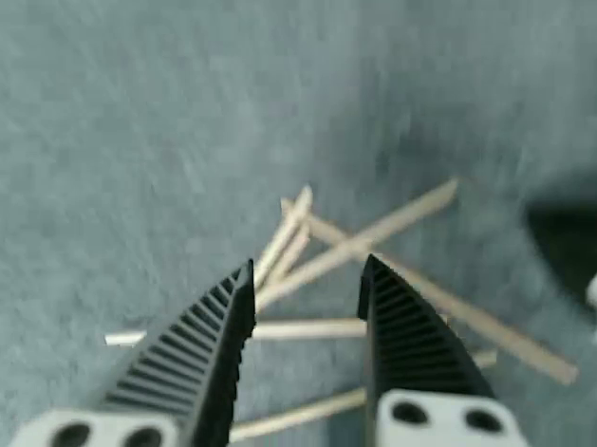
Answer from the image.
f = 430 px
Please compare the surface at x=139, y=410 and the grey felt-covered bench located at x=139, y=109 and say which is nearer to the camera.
the surface at x=139, y=410
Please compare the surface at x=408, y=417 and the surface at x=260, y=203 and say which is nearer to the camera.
the surface at x=408, y=417
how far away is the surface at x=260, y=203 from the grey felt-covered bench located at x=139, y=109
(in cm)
8.4 centimetres
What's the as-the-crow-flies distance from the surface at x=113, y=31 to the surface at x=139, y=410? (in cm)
22.4 centimetres
